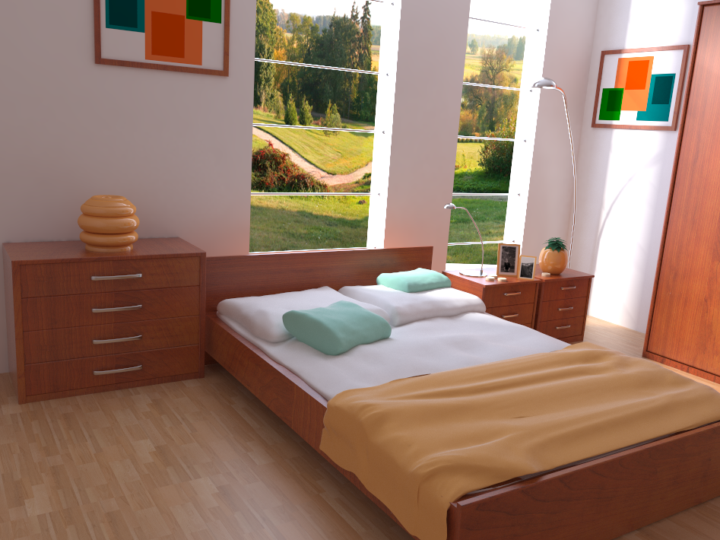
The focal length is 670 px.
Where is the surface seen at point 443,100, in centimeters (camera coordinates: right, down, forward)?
(52, -104, 418)

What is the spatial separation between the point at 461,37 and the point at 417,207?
1.07m

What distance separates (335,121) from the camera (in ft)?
19.9

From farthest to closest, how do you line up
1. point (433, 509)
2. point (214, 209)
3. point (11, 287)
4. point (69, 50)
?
point (214, 209), point (69, 50), point (11, 287), point (433, 509)

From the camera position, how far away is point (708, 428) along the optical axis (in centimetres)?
232

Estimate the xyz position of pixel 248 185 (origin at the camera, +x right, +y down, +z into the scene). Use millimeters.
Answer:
(-599, -450, 3611)

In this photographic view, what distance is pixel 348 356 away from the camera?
274cm

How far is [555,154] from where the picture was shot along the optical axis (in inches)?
189

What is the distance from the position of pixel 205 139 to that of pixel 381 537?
2191 mm

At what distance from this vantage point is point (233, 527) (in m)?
2.07

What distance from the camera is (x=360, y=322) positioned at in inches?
115

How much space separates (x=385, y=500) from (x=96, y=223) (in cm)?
177

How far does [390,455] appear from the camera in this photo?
2.00m

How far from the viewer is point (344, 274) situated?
3757mm

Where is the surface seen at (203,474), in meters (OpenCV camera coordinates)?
(-0.55, 0.72, 2.37)

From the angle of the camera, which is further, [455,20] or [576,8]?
[576,8]

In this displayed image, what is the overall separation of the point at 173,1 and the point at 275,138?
8.75 feet

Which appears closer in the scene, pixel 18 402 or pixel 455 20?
pixel 18 402

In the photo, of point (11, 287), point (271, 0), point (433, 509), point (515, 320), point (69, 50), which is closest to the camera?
point (433, 509)

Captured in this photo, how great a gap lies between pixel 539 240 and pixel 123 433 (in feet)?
10.8

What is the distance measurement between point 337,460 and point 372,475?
0.21 m

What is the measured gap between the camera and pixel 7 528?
1987 mm

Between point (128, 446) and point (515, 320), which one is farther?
point (515, 320)
